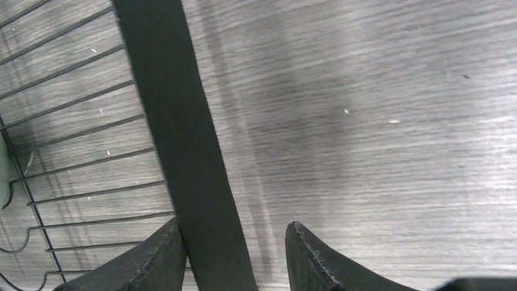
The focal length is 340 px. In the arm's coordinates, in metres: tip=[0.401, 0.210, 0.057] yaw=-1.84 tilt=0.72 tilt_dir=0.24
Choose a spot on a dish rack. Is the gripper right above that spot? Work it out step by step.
Dish rack: pixel (167, 90)
Where the gripper would land: (267, 201)
Error right in the picture ≈ -0.027 m
Error up in the picture ≈ 0.059 m
Picture right, in the arm's axes = (cos(yaw), sin(yaw)) = (cos(-1.84), sin(-1.84)) = (-0.266, -0.964)
Picture up, in the arm's axes = (-sin(yaw), cos(yaw)) = (0.964, -0.266)
Move = error right × picture right + error up × picture up = -0.027 × (-0.266, -0.964) + 0.059 × (0.964, -0.266) = (0.064, 0.010) m
New position = tip + move = (0.401, 0.210) + (0.064, 0.010) = (0.465, 0.220) m
Length of the move = √(0.064² + 0.010²) = 0.065 m
Lined up (within 0.02 m)? 0.065 ≥ 0.02, so no
